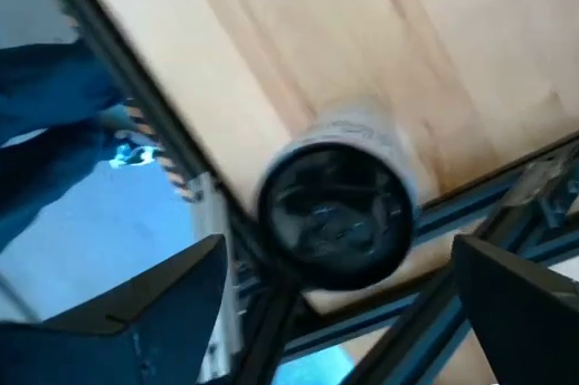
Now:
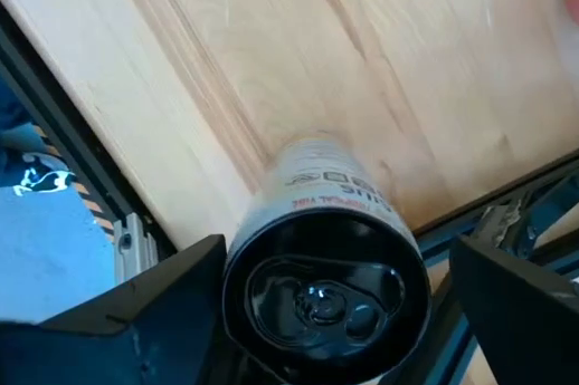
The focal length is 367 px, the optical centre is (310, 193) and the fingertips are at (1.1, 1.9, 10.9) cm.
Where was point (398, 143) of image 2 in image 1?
[441, 103]
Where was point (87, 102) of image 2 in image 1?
[166, 78]
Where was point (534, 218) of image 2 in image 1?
[578, 172]
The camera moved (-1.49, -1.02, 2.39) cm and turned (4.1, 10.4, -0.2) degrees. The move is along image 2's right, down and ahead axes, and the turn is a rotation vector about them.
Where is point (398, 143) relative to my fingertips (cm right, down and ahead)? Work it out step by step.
In image 1: (441, 103)
Lens distortion: small
With the camera's turn undone = (441, 103) rotated by (-4.1, -10.4, 0.2) degrees = (369, 134)
Shift in x = 369 - 398 = -29 px
Pixels from centre = 369 - 310 = 59 px
Depth = (focal length * move right - pixels from centre * move ahead) / shift = (367 * (-1.49) - 59 * 2.39) / (-29) = (-546.83 - 141.01) / (-29) = -687.84 / (-29) = 23.7 cm
Right of the camera = (x - centre x) * depth / focal length = (398 - 310) * 23.7 / 367 = 5.7 cm
Down from the camera = (y - centre y) * depth / focal length = (143 - 193) * 23.7 / 367 = -3.2 cm
From the fingertips = (right, down, depth) - fingertips = (5.7, -3.2, 23.7) - (1.1, 1.9, 10.9) = (4.6, -5.1, 12.8) cm
Would closing now pinch that exact spot? no
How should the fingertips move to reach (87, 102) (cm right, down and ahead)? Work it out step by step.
In image 1: (166, 78)
Lens distortion: small
With the camera's turn undone = (166, 78) rotated by (-4.1, -10.4, 0.2) degrees = (87, 96)
Shift in y = 96 - 102 = -6 px, too small to triangulate
Estimated depth ≈ 23.7 cm
Right of the camera ≈ -14.6 cm
Down from the camera ≈ -6.0 cm
From the fingertips = (right, down, depth) - fingertips = (-14.6, -6.0, 23.7) - (1.1, 1.9, 10.9) = (-15.7, -7.9, 12.8) cm
Would closing now pinch that exact spot? no
